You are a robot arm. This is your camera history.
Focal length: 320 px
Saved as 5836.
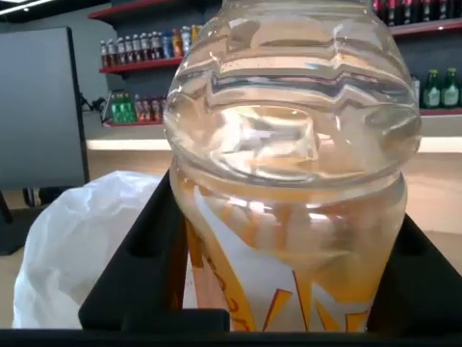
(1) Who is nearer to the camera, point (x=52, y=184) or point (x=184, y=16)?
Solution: point (x=52, y=184)
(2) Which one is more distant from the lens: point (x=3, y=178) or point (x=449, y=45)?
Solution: point (x=449, y=45)
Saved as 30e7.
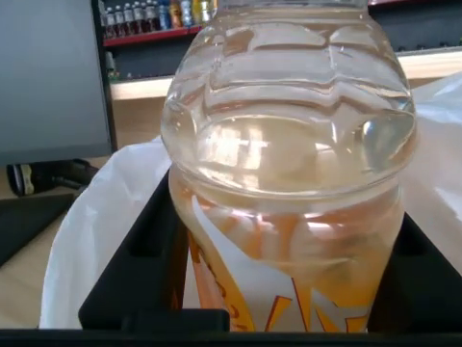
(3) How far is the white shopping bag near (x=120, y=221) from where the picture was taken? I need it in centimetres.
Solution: 15.5 cm
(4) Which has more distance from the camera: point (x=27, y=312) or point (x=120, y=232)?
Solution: point (x=27, y=312)
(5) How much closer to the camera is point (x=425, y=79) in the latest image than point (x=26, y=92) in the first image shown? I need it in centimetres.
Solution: 33.9 cm
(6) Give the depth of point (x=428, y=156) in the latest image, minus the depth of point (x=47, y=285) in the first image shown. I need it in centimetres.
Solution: -14.7 cm
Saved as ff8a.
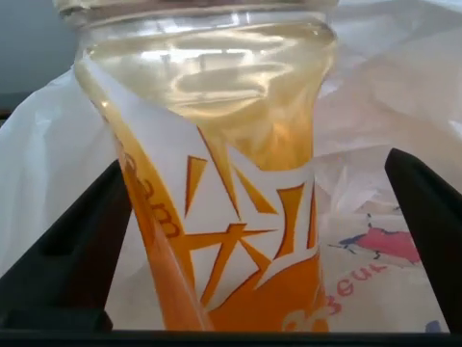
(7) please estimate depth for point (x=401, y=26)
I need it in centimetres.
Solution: 15.3 cm
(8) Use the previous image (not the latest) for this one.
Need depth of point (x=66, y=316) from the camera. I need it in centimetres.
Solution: 11.9 cm
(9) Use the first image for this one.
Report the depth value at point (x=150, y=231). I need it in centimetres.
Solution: 8.8 cm
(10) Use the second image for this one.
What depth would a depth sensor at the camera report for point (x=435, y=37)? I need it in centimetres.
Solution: 148.8 cm
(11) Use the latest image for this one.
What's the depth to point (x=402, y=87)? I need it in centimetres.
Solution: 18.7 cm
